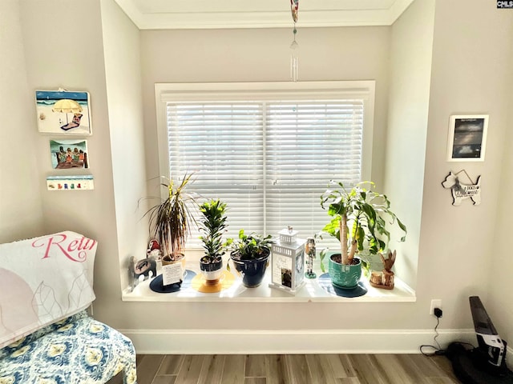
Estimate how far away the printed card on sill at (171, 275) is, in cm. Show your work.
Edge pixels: (172, 263), (172, 284)
Real size ≈ 15.0 cm
Size in the image = 284 - 263 = 21 px
Focal length ≈ 250 px
Depth = focal length * real size / size in the image = 250 * 15.0 / 21 = 178.6 cm
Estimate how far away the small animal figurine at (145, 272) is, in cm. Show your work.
Edge pixels: (133, 256), (133, 289)
Real size ≈ 24.5 cm
Size in the image = 289 - 256 = 33 px
Depth = focal length * real size / size in the image = 250 * 24.5 / 33 = 185.6 cm
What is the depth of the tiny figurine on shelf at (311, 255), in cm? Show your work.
Edge pixels: (310, 237), (310, 278)
Real size ≈ 33.3 cm
Size in the image = 278 - 237 = 41 px
Depth = focal length * real size / size in the image = 250 * 33.3 / 41 = 203.0 cm
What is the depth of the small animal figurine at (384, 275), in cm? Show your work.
Edge pixels: (389, 250), (387, 290)
Real size ≈ 29.4 cm
Size in the image = sqrt((389 - 387)^2 + (290 - 250)^2) = 40 px
Depth = focal length * real size / size in the image = 250 * 29.4 / 40 = 183.8 cm
